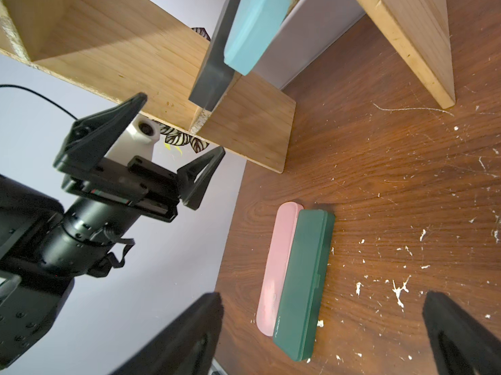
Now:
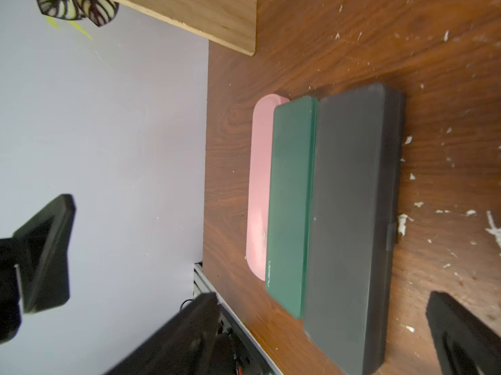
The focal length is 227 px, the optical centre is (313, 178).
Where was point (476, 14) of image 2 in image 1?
[389, 189]
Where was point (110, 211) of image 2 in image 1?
[145, 271]
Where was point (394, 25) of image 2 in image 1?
[359, 182]
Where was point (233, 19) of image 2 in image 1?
[273, 153]
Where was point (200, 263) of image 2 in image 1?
hidden
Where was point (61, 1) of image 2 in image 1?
[177, 136]
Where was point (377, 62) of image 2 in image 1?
[350, 198]
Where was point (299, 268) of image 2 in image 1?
[297, 318]
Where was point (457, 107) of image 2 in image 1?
[382, 228]
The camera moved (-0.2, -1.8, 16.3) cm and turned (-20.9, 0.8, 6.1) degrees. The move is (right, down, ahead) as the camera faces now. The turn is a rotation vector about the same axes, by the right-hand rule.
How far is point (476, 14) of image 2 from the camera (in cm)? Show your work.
In image 1: (389, 189)
Lens distortion: small, but non-square pixels can throw off triangulation
Depth by eye ≈ 13.4 cm
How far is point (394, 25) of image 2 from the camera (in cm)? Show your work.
In image 1: (359, 182)
Lens distortion: small, but non-square pixels can throw off triangulation
Depth by eye ≈ 17.7 cm
